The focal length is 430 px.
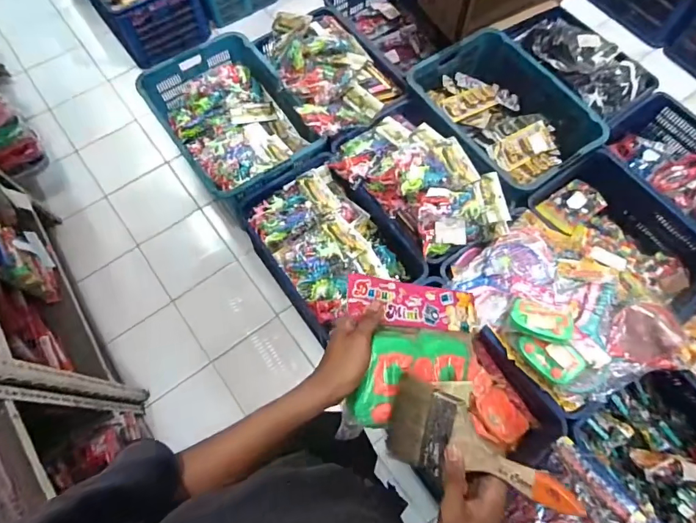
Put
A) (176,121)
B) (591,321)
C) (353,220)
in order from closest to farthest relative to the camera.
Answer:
(591,321) < (353,220) < (176,121)

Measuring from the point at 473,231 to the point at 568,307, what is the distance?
38.9cm

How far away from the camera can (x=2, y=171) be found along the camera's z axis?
1.538m

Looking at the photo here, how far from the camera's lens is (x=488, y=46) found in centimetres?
182.8

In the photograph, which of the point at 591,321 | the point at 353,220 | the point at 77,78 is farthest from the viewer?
the point at 77,78

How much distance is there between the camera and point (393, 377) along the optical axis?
53.7 centimetres

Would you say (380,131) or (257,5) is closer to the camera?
(380,131)

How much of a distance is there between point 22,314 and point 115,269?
1.650ft

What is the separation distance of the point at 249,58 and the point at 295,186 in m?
0.665

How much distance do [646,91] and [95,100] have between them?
2.571 metres

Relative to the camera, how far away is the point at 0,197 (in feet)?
4.698

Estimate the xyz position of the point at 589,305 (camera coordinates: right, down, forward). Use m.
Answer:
(0.776, 0.140, 1.378)

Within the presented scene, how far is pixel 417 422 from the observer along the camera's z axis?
53.1 centimetres

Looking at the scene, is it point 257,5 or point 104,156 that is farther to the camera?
point 257,5

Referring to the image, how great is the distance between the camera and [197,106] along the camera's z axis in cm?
180.6

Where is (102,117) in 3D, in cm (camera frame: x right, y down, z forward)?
(-123.7, -72.4, 215.9)

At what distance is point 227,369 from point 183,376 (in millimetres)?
164

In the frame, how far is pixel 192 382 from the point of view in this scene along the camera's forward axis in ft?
5.265

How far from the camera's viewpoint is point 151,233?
187.1cm

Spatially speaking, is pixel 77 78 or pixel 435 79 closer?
pixel 435 79

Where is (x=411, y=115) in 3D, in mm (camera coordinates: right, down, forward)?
(259, -594, 1741)

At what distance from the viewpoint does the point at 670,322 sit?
1357 mm

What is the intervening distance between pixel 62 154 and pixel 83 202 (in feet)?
1.164
